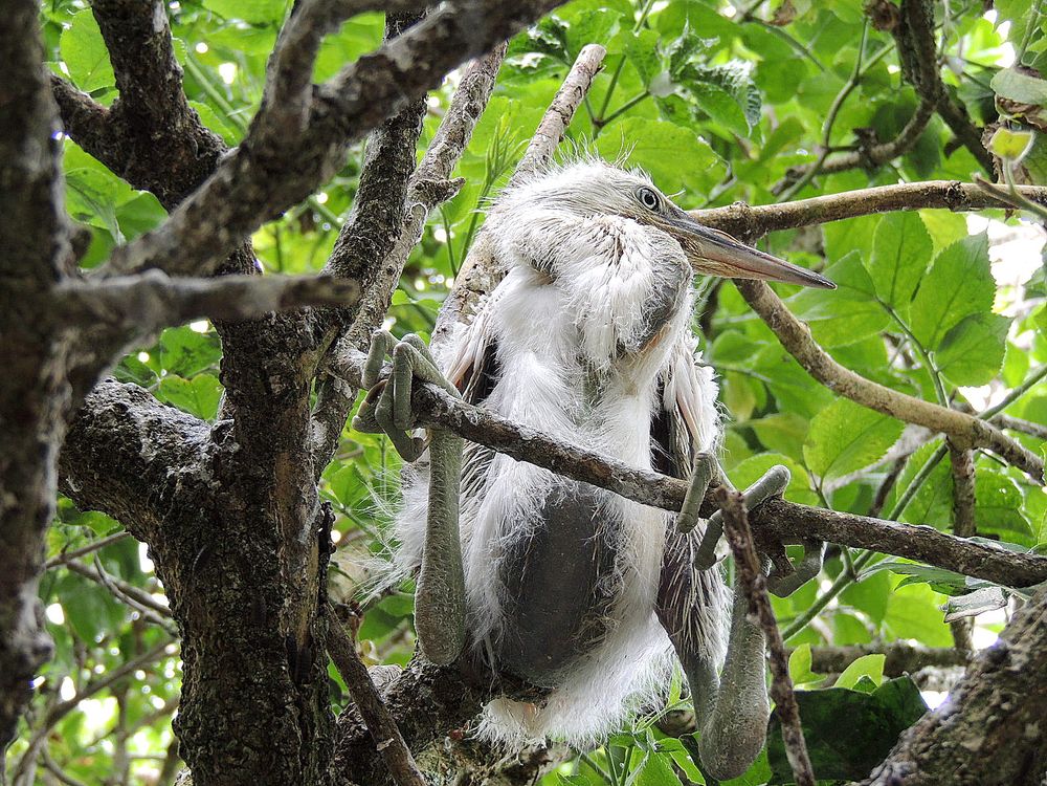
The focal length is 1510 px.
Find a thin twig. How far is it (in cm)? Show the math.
Pixel: (195, 298)
Opposite edges: (57, 302), (358, 291)
Span in pixels = √((358 - 57)² + (302 - 291)²) = 301 px
Real span ≈ 10.0 cm
Distance from the camera = focal length · real span / span in pixels = 1510 · 10.0 / 301 = 50.2 cm
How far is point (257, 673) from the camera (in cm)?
69.5
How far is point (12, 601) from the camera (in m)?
0.519
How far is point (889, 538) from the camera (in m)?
0.662
